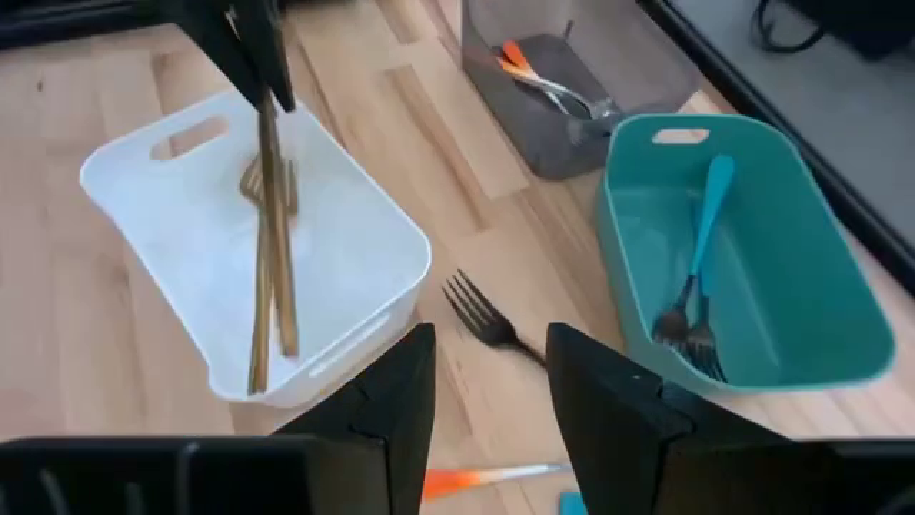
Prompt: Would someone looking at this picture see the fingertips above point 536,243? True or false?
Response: false

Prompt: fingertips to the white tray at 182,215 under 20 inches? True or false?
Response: true

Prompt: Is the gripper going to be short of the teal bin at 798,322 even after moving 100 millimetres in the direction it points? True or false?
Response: true

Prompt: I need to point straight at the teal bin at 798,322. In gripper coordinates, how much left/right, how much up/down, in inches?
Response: right 9.8 inches; down 4.3 inches

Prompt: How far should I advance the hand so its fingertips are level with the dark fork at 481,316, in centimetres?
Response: 20.9 centimetres

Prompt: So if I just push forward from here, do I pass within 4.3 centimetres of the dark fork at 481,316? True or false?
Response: false

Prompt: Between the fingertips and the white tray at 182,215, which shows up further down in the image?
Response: the fingertips

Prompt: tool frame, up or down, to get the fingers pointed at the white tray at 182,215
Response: down

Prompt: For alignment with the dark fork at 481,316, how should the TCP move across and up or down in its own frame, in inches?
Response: right 0.4 inches; down 4.0 inches

